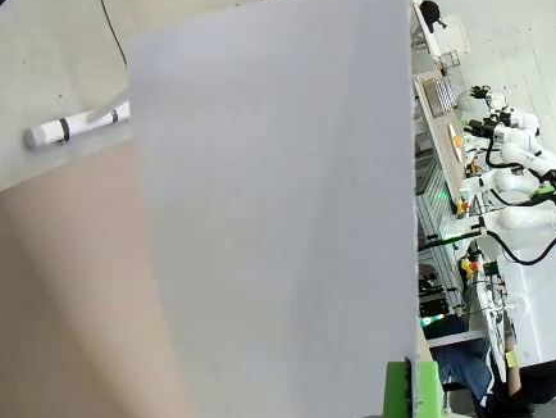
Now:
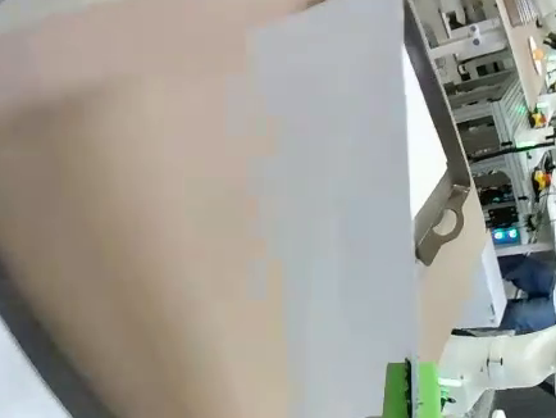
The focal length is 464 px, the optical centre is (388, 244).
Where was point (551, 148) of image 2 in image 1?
[477, 237]
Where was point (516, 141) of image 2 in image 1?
[442, 233]
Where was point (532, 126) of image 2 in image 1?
[454, 213]
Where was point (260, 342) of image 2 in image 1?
out of view
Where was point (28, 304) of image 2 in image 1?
out of view
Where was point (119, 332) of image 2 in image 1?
out of view
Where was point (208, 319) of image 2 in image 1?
out of view
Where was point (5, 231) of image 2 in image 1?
out of view
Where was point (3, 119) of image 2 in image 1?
out of view
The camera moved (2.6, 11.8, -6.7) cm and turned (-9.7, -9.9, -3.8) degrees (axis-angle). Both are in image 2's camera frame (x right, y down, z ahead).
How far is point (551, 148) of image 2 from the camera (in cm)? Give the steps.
Match in image 1: (477, 237)
Lens distortion: too large to triangulate
Depth by eye ≈ 242.5 cm
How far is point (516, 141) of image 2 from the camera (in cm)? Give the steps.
Match in image 1: (442, 233)
Lens distortion: too large to triangulate
Depth by eye ≈ 238.4 cm
